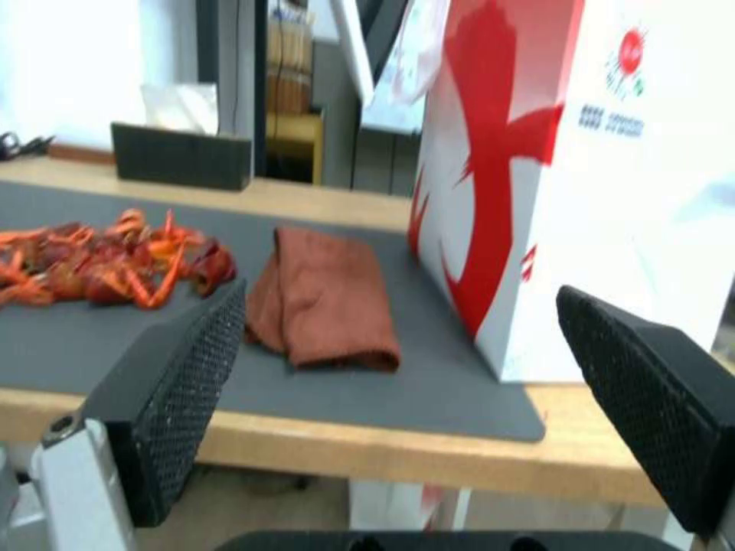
How much distance lies between the red-and-white takeout bag @ (583,168) and the surface at (316,200), point to point? Round it. 56 cm
is the folded rust-brown towel @ (325,301) more distant from the lens than the surface at (25,376)
True or false? true
From the camera's viewpoint, is the surface at (222,441) closer in than the red-and-white takeout bag @ (583,168)? True or false? true
What's the camera's distance to the surface at (487,40)? Round it. 32 cm
Checking: how far is the surface at (316,200) from my camera right now? Round it. 76 cm
Give me the range from the camera to the surface at (40,195). Round it. 55 cm
